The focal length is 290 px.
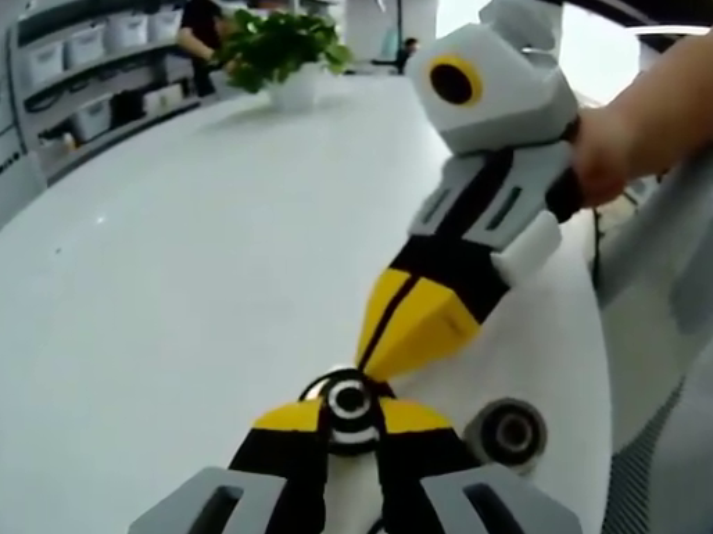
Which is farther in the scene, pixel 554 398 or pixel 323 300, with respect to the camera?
pixel 323 300

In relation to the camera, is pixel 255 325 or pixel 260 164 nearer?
pixel 255 325

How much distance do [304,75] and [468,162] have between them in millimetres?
650

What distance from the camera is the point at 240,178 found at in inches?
13.92

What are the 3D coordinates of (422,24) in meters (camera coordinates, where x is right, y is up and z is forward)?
(1.082, 3.809, 3.399)

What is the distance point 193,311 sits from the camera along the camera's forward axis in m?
0.18

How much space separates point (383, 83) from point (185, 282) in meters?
1.29

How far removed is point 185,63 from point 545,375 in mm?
3026

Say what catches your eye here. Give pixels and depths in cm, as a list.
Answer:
- wheel (348, 393): 12.4 cm

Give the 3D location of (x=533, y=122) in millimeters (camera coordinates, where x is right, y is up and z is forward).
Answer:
(79, 63, 102)

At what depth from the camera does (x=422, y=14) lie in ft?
10.82

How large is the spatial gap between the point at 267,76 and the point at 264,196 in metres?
0.49

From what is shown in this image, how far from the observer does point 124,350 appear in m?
0.15

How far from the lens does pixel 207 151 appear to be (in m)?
0.46

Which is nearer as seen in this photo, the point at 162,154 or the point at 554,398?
the point at 554,398

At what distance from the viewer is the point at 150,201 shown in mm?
323

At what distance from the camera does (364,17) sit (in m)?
3.28

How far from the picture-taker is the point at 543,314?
0.18 meters
